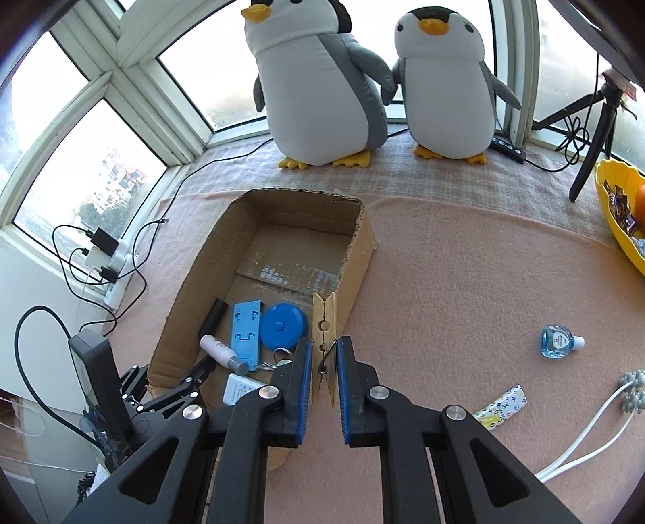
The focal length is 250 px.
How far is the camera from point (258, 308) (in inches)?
10.27

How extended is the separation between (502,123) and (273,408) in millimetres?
443

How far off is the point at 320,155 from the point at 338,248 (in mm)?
157

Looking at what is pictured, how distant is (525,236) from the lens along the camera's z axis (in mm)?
205

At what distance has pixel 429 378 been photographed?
190 mm

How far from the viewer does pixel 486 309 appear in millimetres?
195

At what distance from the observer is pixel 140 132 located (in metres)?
0.411

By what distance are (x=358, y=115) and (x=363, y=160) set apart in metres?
0.069

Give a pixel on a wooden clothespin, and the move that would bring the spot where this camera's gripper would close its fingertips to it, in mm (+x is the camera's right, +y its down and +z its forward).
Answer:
(325, 323), offset (0, -15, -2)

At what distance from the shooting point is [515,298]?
187 mm

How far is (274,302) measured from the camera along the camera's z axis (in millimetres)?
266

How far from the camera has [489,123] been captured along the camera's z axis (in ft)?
0.680

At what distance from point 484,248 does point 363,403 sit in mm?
223

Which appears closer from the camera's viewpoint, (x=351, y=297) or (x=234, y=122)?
(x=351, y=297)

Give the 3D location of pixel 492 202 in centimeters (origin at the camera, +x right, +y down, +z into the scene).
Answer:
(20.0, -9.2, 23.7)

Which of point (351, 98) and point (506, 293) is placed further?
point (351, 98)

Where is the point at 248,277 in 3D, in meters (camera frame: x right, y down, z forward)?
(-0.092, -0.004, 0.295)

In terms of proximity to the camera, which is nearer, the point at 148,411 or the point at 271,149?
the point at 148,411
